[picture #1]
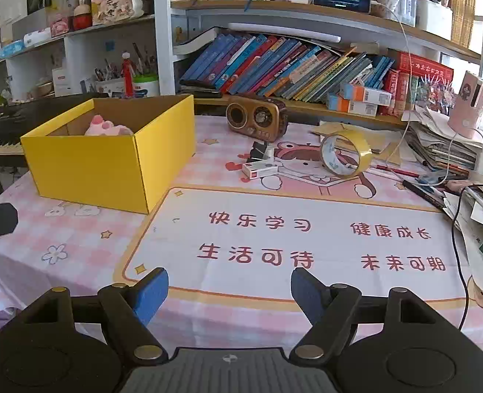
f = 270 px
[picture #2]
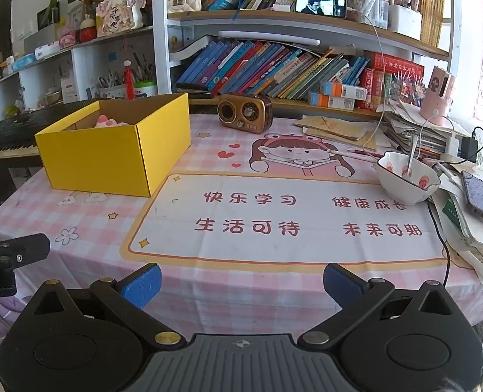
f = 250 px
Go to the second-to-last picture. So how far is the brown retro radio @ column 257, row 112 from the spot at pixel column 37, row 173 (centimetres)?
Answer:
The Euclidean distance from the brown retro radio @ column 257, row 112 to the spot at pixel column 37, row 173 measures 45.4 cm.
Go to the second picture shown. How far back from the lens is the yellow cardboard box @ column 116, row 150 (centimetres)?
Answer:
The distance from the camera to the yellow cardboard box @ column 116, row 150 comes out to 33.6 cm.
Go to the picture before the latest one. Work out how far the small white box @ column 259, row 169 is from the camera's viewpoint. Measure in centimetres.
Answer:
The small white box @ column 259, row 169 has a depth from the camera of 46.4 cm.
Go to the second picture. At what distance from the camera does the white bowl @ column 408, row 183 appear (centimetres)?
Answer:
The distance from the camera to the white bowl @ column 408, row 183 comes out to 33.1 cm.
